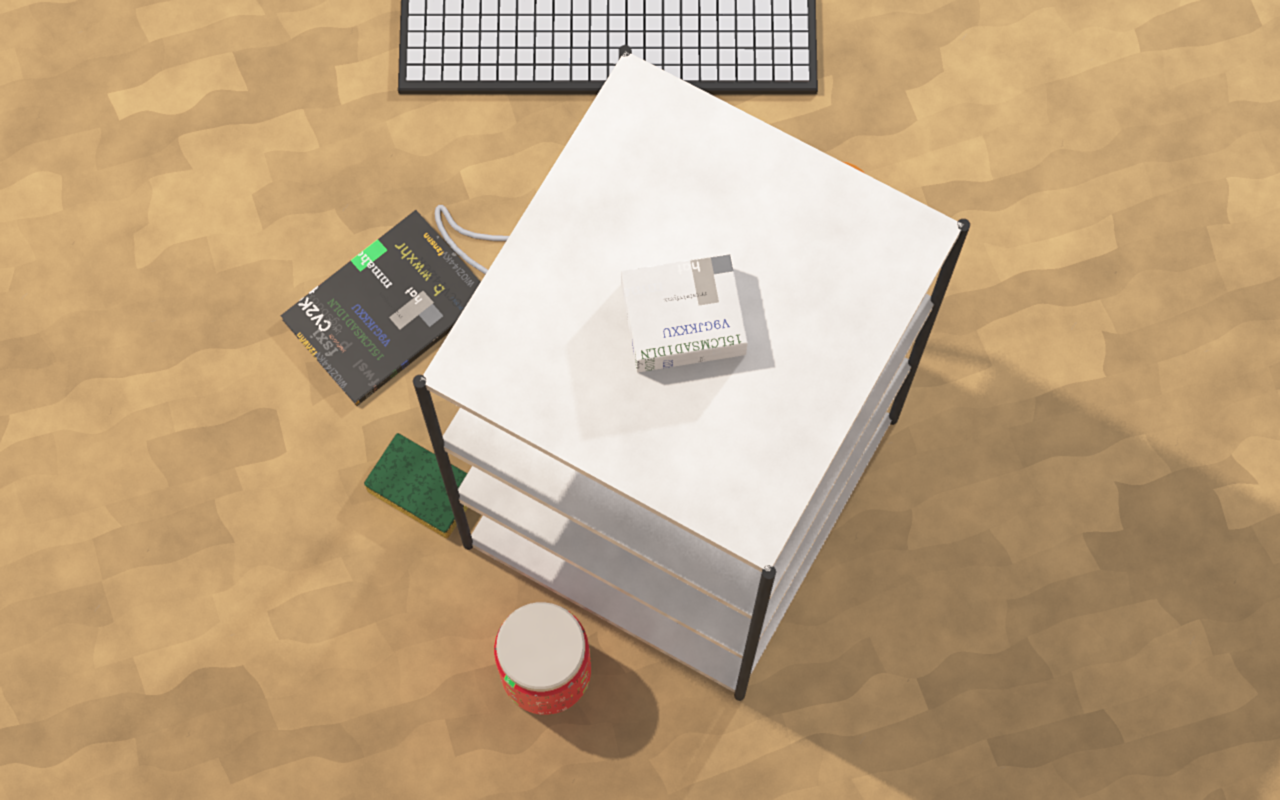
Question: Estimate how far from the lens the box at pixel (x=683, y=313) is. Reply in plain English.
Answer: The estimated depth of the box at pixel (x=683, y=313) from the camera is 1.73m.

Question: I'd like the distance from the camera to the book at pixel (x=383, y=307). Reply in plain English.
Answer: The camera depth at the book at pixel (x=383, y=307) is 2.30m.

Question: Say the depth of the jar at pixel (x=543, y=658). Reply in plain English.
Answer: In this image, the depth of the jar at pixel (x=543, y=658) is roughly 2.08m.

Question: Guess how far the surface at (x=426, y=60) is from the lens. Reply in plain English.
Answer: The distance from the camera to the surface at (x=426, y=60) is 2.38m.

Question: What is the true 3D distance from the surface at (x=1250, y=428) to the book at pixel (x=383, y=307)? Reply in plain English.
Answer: The actual distance between the surface at (x=1250, y=428) and the book at pixel (x=383, y=307) is close to 0.87m.

